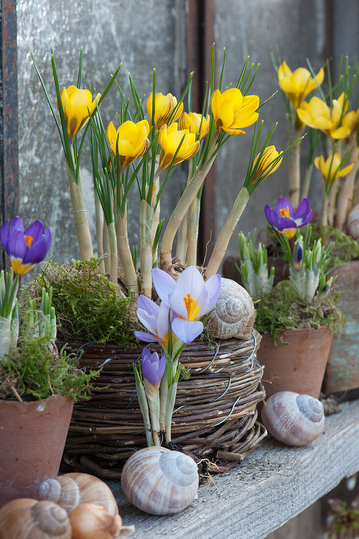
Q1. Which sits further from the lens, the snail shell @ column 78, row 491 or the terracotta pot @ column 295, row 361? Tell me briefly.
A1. The terracotta pot is farther.

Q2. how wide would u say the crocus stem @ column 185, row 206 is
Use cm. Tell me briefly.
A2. Just about 0.7 centimeters.

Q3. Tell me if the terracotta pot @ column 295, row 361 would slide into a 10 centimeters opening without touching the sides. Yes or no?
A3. yes

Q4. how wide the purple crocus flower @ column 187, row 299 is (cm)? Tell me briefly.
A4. About 3.5 centimeters across.

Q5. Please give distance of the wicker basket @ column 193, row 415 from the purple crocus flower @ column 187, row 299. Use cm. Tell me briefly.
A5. Just about 7.7 centimeters.

